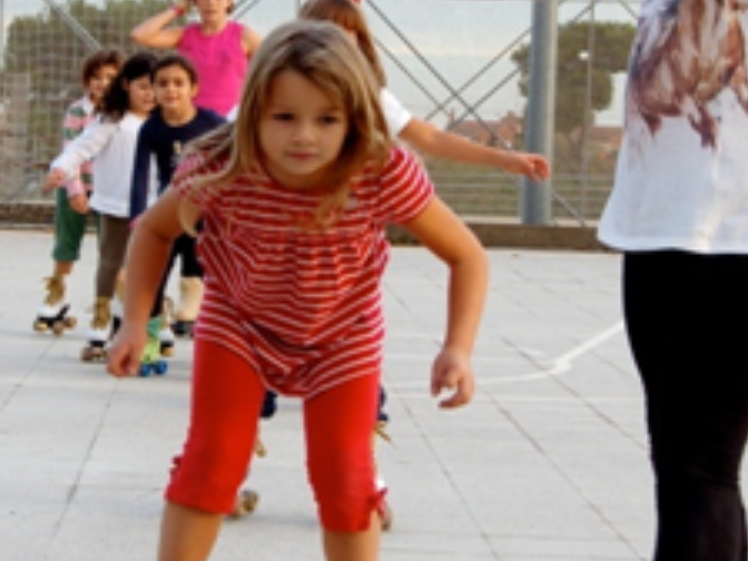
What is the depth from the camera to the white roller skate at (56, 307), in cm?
1203.9
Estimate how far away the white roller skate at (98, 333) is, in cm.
1108.6
